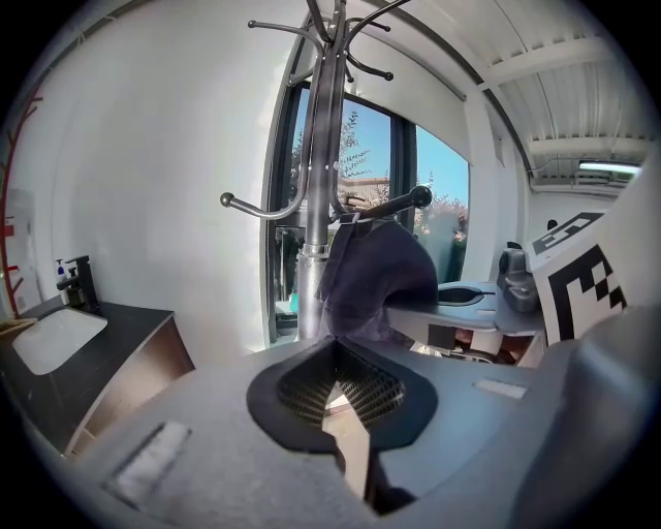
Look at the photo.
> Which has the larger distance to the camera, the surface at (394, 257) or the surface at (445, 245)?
surface at (445, 245)
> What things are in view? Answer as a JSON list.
["metal coat rack", "dark purple cap", "window", "white sink", "black faucet", "dark countertop", "soap dispenser", "red rack", "black-and-white marker", "ceiling light", "gripper"]
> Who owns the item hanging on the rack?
Can't tell from the photo.
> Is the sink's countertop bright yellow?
No, it's dark, nearly black.
